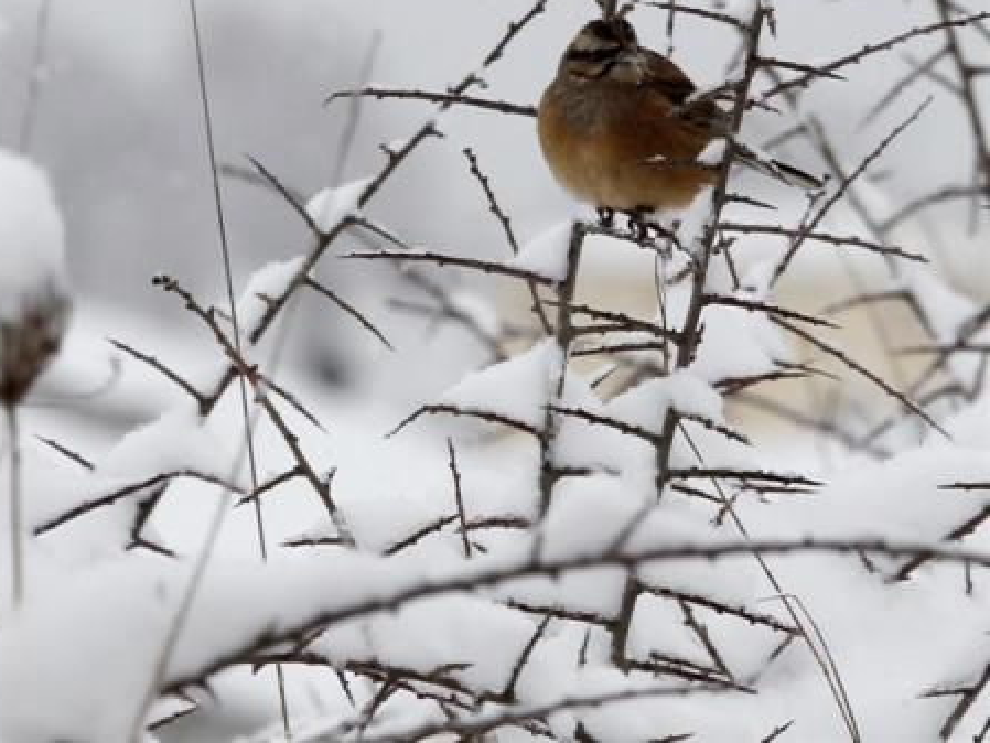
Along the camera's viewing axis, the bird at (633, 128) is 682mm out.
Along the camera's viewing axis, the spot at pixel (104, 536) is 350mm out.
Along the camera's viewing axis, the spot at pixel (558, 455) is 366mm out.
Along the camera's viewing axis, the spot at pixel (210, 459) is 345mm out.
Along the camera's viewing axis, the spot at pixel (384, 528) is 375mm out.
